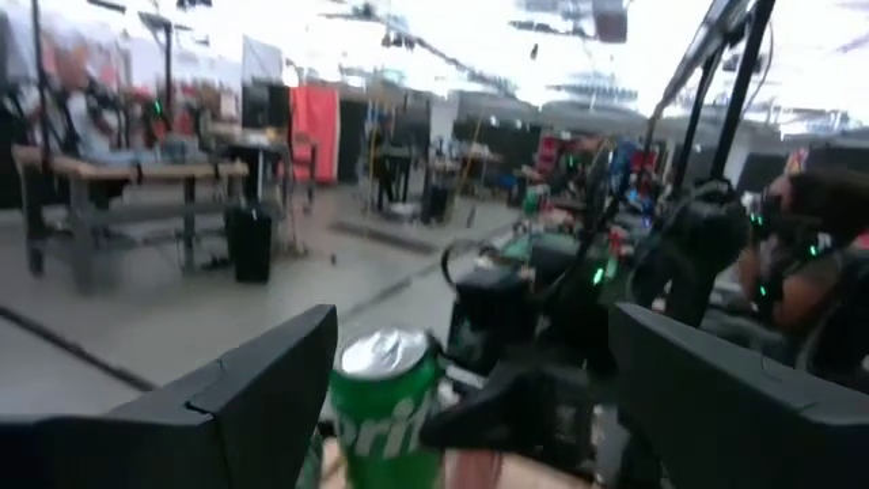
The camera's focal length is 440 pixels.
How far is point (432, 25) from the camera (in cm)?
517.0
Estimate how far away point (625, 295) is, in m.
0.44
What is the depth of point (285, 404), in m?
0.08
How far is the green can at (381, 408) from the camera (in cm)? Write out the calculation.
Real size: about 5.5 cm
Edges: (334, 408), (432, 408)
Apparent size = 432 - 334 = 98 px
Depth = focal length * real size / apparent size = 440 * 5.5 / 98 = 24.7 cm
